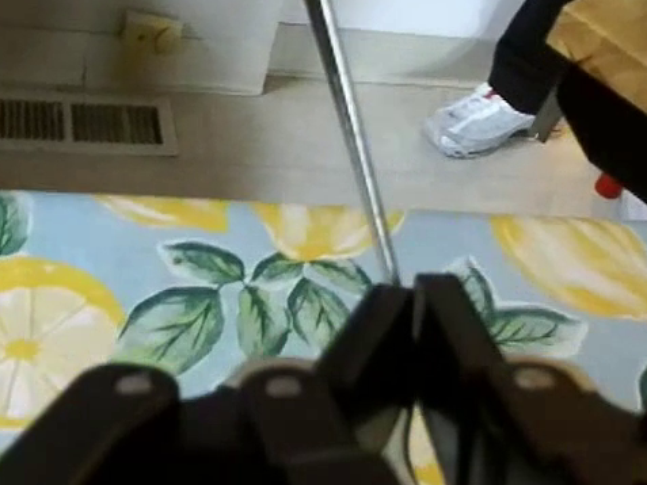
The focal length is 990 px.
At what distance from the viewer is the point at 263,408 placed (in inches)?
4.69

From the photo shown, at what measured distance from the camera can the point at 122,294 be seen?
367mm

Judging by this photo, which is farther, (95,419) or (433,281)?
(433,281)

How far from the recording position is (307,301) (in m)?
0.39

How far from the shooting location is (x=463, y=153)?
5.408ft

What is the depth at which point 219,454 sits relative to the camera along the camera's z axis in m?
0.11

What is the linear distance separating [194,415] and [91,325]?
245mm

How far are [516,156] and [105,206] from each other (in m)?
1.35

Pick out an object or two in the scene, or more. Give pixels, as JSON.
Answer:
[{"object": "silver spoon", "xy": [347, 100]}]

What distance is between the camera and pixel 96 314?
1.172ft

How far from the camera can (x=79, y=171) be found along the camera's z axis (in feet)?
4.66

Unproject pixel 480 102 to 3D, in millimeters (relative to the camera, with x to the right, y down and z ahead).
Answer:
(255, -232, 1666)

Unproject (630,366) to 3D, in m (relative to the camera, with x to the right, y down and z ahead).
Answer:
(0.120, 0.049, 0.409)

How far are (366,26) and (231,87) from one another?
24.3cm

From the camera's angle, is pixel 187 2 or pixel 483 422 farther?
pixel 187 2

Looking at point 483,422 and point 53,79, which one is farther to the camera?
point 53,79

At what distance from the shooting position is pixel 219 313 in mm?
373

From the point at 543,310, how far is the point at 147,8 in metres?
1.17
